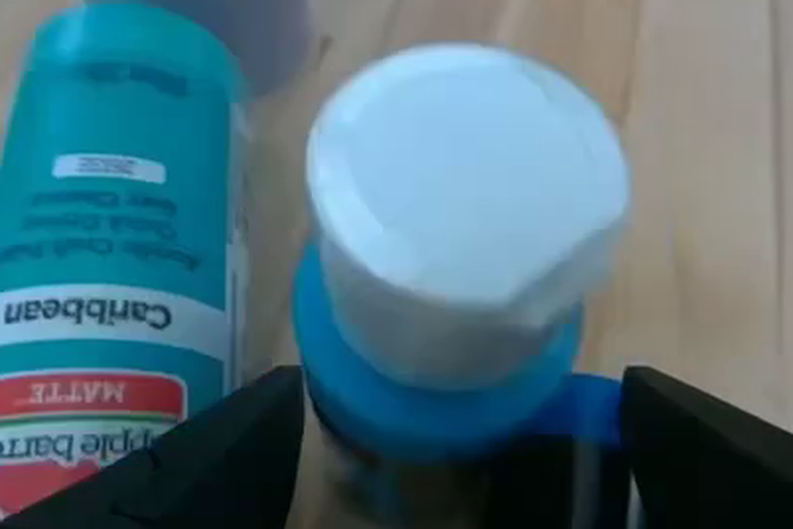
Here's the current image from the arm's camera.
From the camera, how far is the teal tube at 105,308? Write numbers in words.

Ten centimetres.

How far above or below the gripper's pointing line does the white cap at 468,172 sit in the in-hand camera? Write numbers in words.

Four centimetres up.

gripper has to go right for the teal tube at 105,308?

No.

